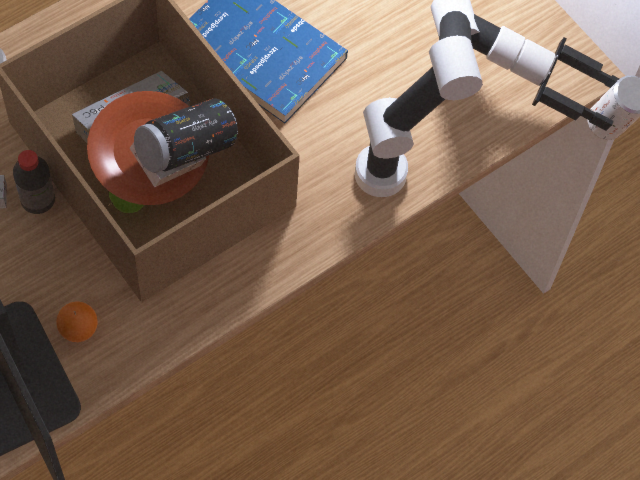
The depth of the can at (618,107) is 8 feet.
The depth of the spot at (188,257) is 8 feet.
The depth of the jar at (185,135) is 8 feet.
The depth of the book at (270,51) is 9 feet.
The depth of the bottle at (33,183) is 8 feet.
The depth of the spot at (108,135) is 8 feet.
